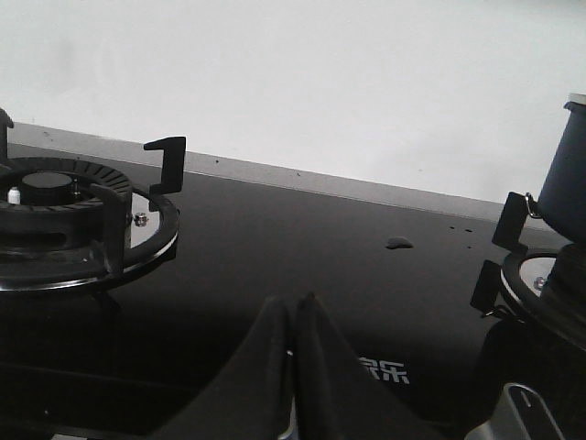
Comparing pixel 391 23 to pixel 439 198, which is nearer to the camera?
pixel 391 23

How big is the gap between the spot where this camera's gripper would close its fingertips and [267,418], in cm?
5.1

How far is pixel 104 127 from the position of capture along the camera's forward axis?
55.8 cm

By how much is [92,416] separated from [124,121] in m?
0.429

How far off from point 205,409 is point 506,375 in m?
0.240

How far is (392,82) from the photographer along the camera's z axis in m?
0.538

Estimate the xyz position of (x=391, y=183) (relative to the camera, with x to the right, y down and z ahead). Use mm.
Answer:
(126, -23, 581)

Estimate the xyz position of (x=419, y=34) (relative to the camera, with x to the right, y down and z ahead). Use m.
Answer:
(0.144, -0.191, 0.519)

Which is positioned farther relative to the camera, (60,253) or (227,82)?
(227,82)

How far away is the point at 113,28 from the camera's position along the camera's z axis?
0.515m

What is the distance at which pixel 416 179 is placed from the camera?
22.81 inches

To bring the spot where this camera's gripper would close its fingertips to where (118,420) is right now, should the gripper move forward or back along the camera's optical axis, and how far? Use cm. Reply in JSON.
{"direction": "forward", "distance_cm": 7.3}

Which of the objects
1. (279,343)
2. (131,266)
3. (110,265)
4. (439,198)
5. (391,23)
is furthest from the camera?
(439,198)

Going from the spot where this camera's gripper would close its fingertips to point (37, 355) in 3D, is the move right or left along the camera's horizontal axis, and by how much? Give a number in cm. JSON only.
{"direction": "left", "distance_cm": 12.1}

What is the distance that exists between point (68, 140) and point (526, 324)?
0.498m

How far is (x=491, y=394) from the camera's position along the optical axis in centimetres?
23.9

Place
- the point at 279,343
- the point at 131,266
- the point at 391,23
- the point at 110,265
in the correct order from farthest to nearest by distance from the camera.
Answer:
1. the point at 391,23
2. the point at 131,266
3. the point at 110,265
4. the point at 279,343

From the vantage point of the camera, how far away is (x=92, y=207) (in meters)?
0.286

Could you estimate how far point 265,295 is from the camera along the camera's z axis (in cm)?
29.2

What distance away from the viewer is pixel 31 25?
515 millimetres

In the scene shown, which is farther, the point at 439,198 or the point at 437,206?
the point at 439,198

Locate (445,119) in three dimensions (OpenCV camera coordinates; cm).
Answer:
(18.5, -10.0, 55.3)

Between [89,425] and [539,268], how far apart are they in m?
0.348

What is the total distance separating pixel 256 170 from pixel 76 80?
0.775 feet

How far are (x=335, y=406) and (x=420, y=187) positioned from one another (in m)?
0.540

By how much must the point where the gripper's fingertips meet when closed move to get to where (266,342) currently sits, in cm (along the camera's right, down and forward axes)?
(-0.5, -0.6, -2.8)

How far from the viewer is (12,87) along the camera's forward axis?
0.541 m
